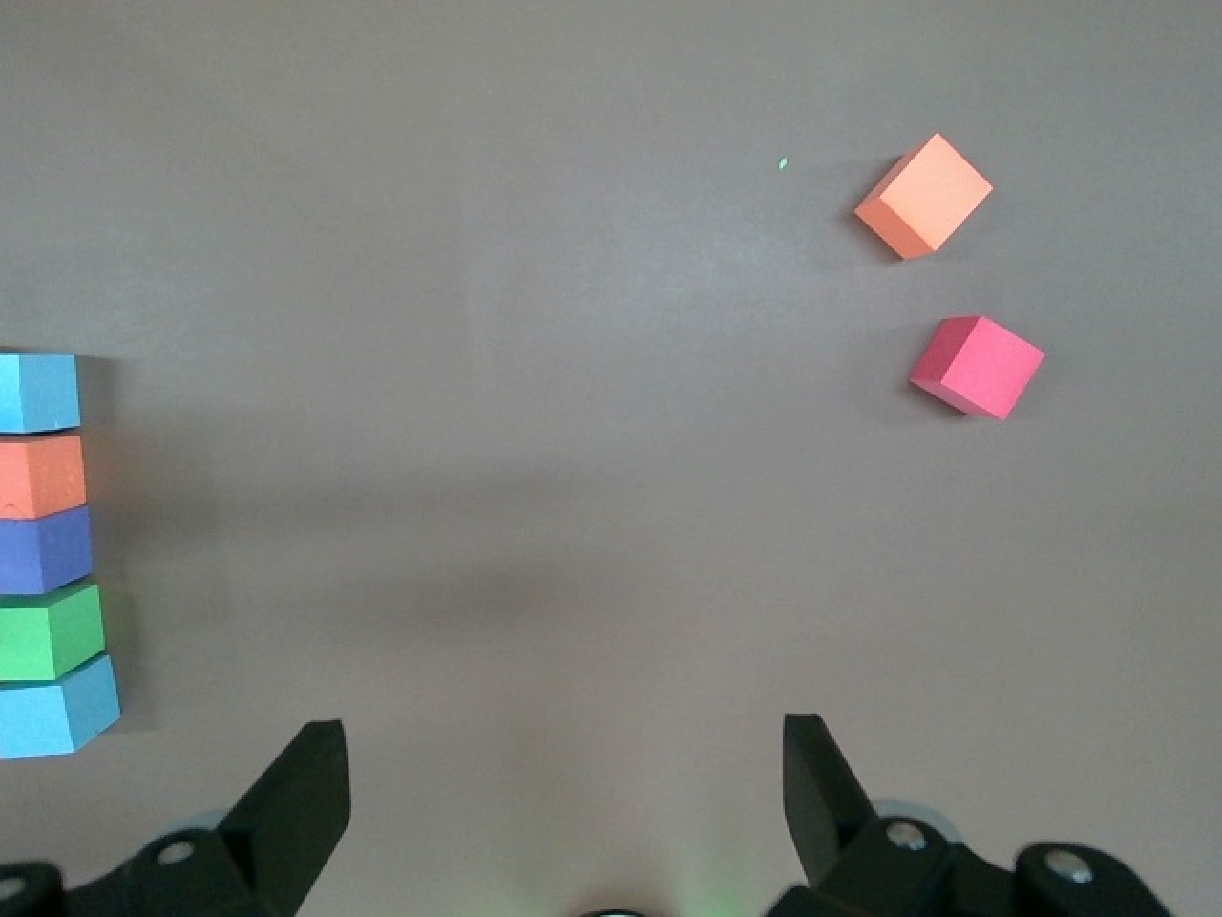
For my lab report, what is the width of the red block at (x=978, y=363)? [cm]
8 cm
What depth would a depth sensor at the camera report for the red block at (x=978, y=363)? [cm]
57 cm
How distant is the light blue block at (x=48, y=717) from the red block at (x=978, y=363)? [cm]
78 cm
